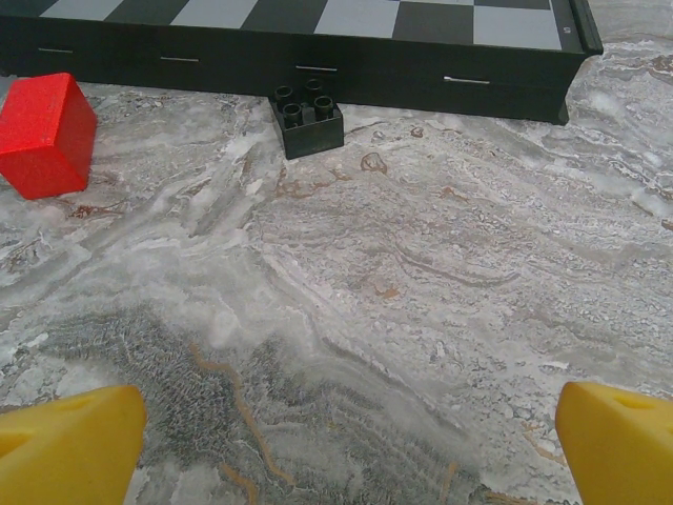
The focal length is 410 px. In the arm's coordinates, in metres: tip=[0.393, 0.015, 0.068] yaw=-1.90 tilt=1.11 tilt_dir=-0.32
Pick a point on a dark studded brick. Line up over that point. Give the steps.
Dark studded brick: at (308, 121)
Spot straight below the gripper: (349, 457)
Offset right in the image ~ -0.020 m
Offset up in the image ~ 0.152 m
Image right, in the arm's axes = (cos(yaw), sin(yaw)) = (cos(-1.90), sin(-1.90)) = (-0.323, -0.946)
Image up, in the arm's axes = (-sin(yaw), cos(yaw)) = (0.946, -0.323)
Move = offset right * image right + offset up * image up = -0.020 * (-0.323, -0.946) + 0.152 * (0.946, -0.323) = (0.150, -0.030) m
Goal = tip + move = (0.393, 0.015) + (0.150, -0.030) = (0.543, -0.015) m
Length of the move = sqrt(0.150**2 + (-0.030)**2) = 0.153 m
Lined up before the move (within 0.02 m)? 0.153 >= 0.02, so no
